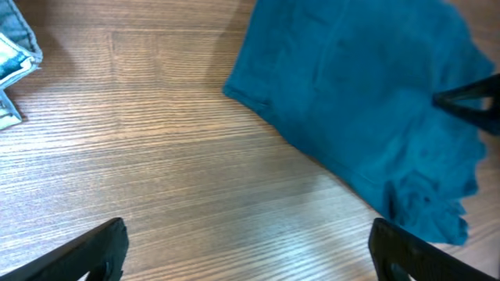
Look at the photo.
hand lined up w/ the navy fabric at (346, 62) to within 5 cm? Return a boolean.

False

What advance is still needed to bring the fingertips level with the navy fabric? Reply in plain English.

Roughly 26.6 cm ahead of the tips.

